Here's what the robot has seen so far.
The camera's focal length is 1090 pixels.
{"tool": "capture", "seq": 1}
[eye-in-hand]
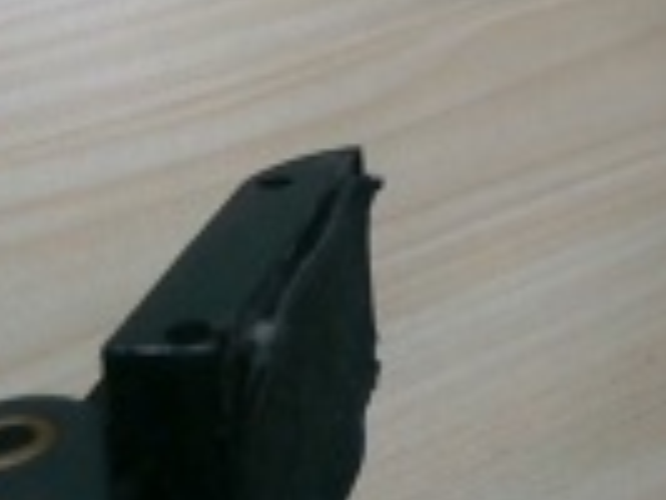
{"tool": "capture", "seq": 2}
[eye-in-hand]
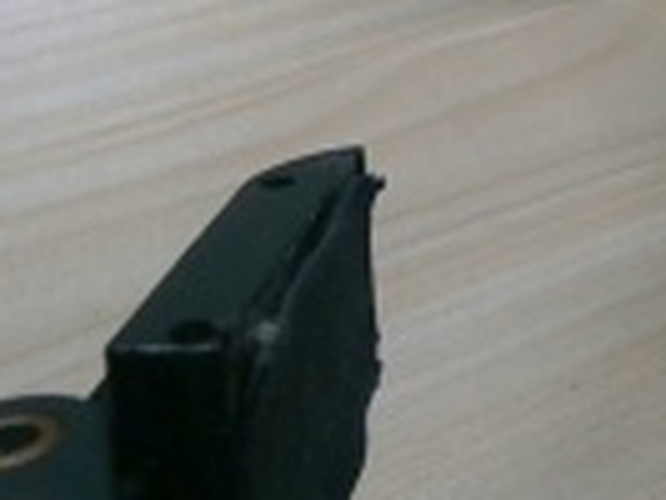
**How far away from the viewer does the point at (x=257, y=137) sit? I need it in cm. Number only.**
22.7

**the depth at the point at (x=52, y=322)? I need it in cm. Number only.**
20.2

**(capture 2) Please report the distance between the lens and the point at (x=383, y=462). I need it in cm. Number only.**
18.5

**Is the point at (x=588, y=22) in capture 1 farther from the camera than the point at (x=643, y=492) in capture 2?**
Yes.

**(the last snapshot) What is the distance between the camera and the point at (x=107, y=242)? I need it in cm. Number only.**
21.2

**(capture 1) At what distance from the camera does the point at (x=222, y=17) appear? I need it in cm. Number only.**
23.8

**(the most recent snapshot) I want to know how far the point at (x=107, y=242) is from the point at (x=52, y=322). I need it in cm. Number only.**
1.8

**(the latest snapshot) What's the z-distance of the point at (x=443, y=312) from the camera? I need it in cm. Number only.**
20.2

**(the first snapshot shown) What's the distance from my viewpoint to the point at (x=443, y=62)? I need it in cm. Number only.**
22.9

